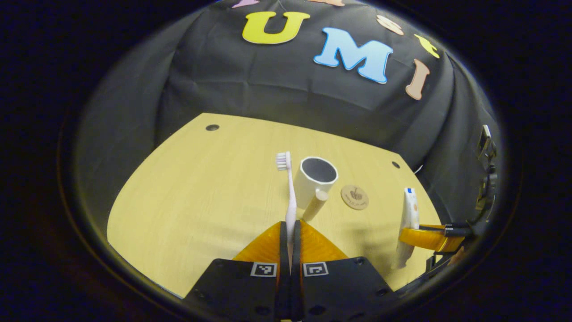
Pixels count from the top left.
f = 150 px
Prompt: Depth to point (194, 153), please. (Unit: m) Round it.
Response: 0.41 metres

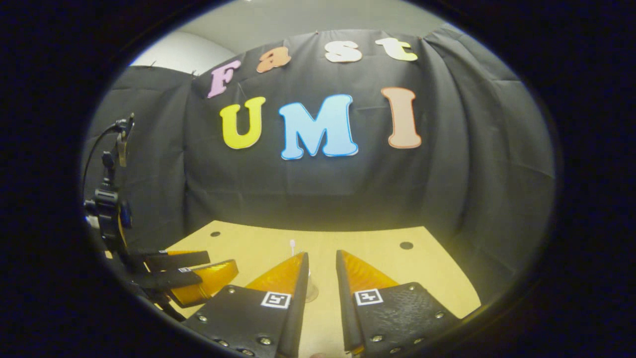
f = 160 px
Prompt: Depth to point (333, 304), please. (Unit: m) Round it.
Response: 0.27 metres

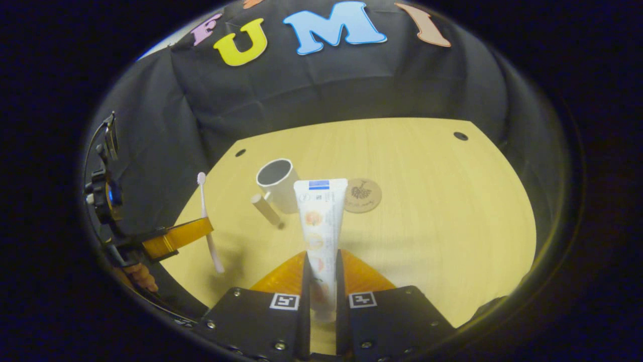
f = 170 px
Prompt: Depth to point (298, 240), please. (Unit: m) Round it.
Response: 0.27 metres

